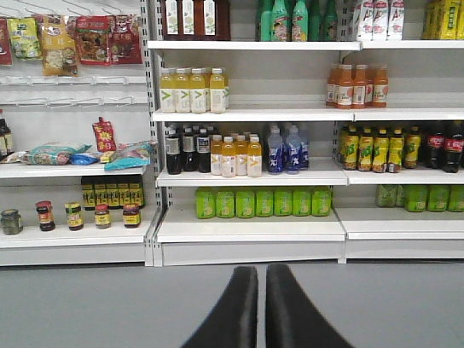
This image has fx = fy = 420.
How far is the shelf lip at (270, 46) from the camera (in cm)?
171.5
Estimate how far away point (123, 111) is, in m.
2.12
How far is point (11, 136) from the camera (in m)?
2.08
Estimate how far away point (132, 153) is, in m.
2.01
